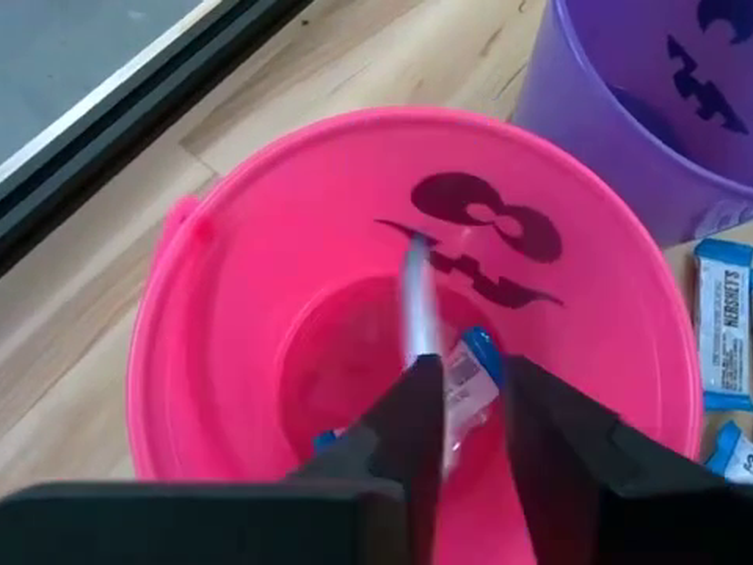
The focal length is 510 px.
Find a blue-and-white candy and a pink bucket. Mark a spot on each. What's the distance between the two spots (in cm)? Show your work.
Blue-and-white candy: pixel (476, 358), depth: about 23.1 cm
Pink bucket: pixel (236, 236), depth: about 14.5 cm
Offset across the image: about 9.0 cm
Depth offset = 23.1 - 14.5 = 8.6 cm
Total distance = sqrt(offset across the image^2 + depth offset^2) = sqrt(9.0^2 + 8.6^2) = 12.4 cm
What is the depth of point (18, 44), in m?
1.134
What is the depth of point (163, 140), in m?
0.252
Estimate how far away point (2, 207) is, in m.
0.223
